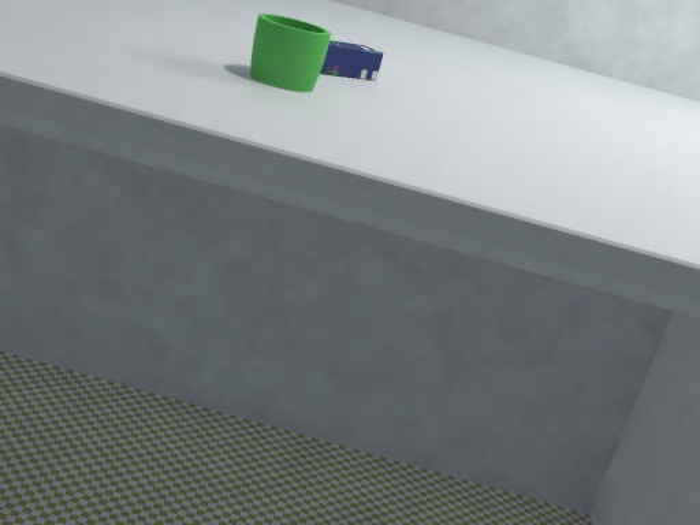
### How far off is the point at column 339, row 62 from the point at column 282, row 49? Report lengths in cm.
About 11.8 centimetres

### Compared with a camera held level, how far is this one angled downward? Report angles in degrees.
About 20 degrees

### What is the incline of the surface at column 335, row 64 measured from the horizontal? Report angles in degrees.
About 90 degrees

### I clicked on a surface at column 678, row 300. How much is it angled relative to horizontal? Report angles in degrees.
About 90 degrees

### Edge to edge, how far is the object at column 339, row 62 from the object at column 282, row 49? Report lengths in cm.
About 4.7 centimetres

